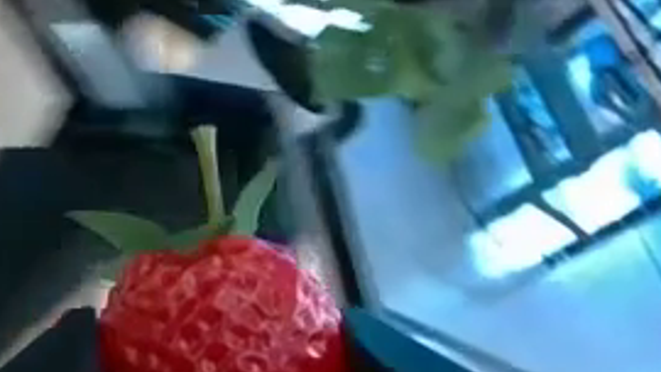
Input: I'd like the distance from the camera to point (x=297, y=309). I need it in feet. Return JSON.
Output: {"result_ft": 0.3}
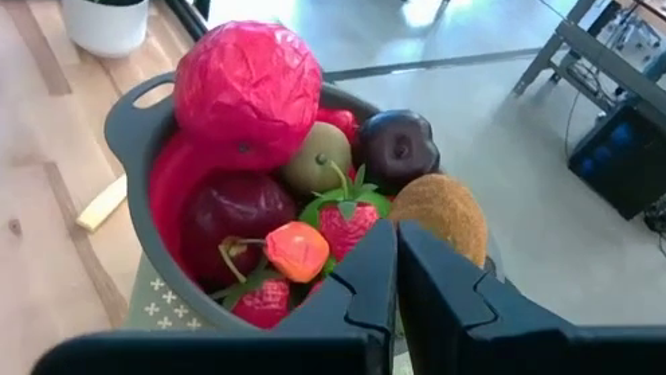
Input: I'd like the distance from the camera to point (x=602, y=217). I need it in feet. Return JSON.
Output: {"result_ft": 7.5}
